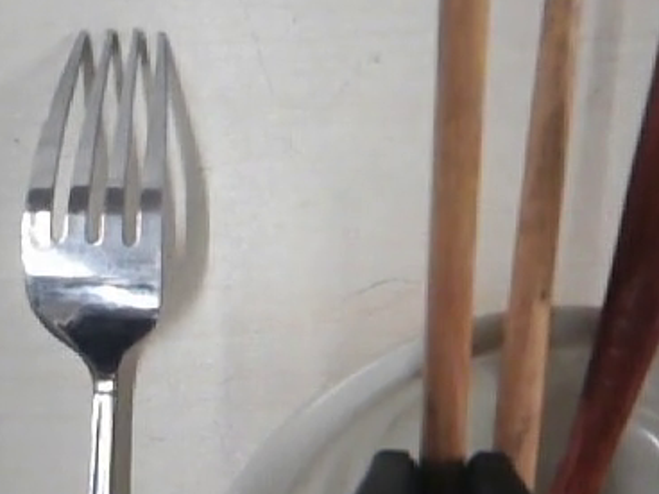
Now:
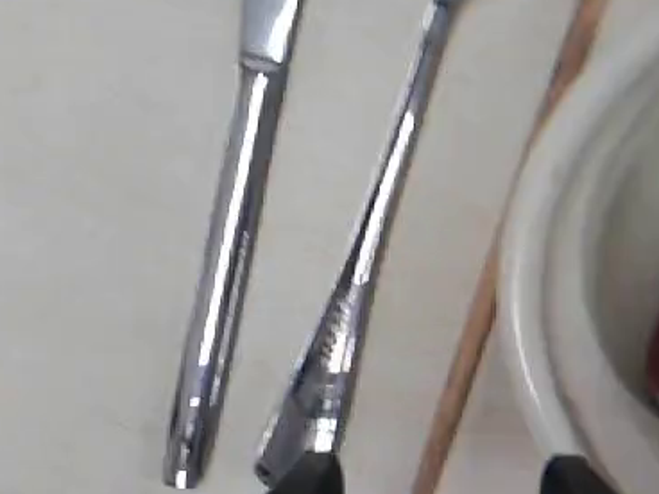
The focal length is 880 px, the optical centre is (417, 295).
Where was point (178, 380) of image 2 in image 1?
out of view
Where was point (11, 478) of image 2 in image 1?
out of view
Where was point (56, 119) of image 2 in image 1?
out of view
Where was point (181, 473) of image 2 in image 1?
out of view
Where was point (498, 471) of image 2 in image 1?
out of view
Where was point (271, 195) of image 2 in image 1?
out of view
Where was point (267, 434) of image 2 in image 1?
out of view
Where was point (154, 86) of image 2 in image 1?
out of view
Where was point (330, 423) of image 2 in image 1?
out of view
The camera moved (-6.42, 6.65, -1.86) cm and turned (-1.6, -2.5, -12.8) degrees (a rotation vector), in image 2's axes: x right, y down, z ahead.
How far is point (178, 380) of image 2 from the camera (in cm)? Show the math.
Match in image 1: out of view, so can't triangulate
Depth by eye: about 23.3 cm
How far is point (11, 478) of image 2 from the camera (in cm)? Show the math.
Match in image 1: out of view, so can't triangulate
Depth by eye: about 24.1 cm
